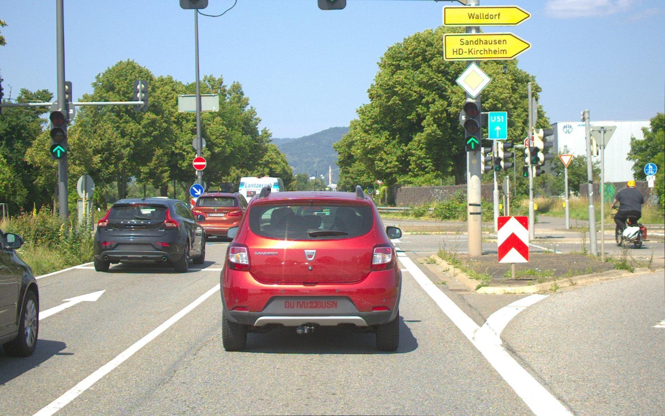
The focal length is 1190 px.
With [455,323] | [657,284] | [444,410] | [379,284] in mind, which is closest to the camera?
[444,410]

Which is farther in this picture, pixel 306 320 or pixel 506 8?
pixel 506 8

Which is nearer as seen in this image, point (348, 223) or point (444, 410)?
point (444, 410)

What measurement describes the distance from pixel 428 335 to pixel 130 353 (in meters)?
3.43

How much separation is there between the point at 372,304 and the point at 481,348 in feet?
5.18

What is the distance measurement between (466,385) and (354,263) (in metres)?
1.63

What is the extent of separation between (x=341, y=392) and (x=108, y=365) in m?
2.56

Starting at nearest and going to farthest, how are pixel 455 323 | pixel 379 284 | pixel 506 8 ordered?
pixel 379 284 → pixel 455 323 → pixel 506 8

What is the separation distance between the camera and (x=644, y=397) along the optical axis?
9.05m

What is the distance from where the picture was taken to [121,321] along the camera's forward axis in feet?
46.2

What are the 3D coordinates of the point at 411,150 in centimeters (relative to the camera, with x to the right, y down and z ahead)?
(542, -356, 7927)

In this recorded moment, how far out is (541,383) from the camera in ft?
31.4

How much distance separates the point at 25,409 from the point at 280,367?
2.72 m

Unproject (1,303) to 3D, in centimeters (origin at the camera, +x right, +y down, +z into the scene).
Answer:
(-273, 82, 986)

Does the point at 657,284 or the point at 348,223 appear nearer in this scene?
the point at 348,223

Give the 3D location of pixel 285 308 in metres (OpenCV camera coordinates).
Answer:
(-0.38, 0.90, 10.28)

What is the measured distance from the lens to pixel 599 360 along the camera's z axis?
1102 centimetres

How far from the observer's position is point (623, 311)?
1547 centimetres

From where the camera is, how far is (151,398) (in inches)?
351

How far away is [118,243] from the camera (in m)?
21.9

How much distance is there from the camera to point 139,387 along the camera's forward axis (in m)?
9.35

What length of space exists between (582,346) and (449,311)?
367 cm

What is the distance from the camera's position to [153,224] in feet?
71.2
